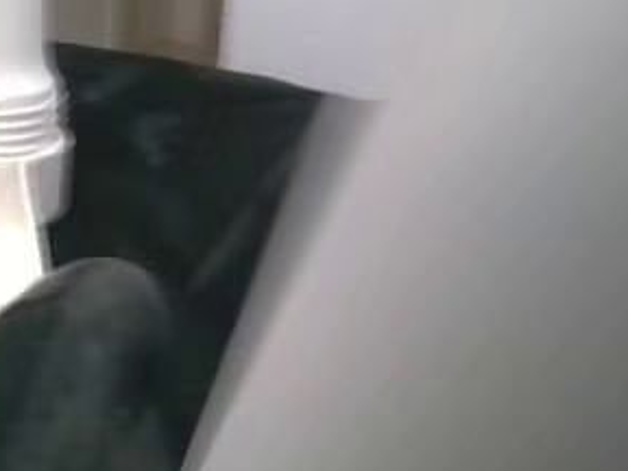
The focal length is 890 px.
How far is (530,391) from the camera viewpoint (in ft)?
0.401

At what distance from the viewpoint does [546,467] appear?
11.5cm

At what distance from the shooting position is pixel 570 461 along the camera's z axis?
0.369 ft

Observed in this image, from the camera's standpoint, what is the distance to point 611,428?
10.9cm

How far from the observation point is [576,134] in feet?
0.513

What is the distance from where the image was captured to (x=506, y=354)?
0.428 ft

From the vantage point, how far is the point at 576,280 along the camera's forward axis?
0.422 feet
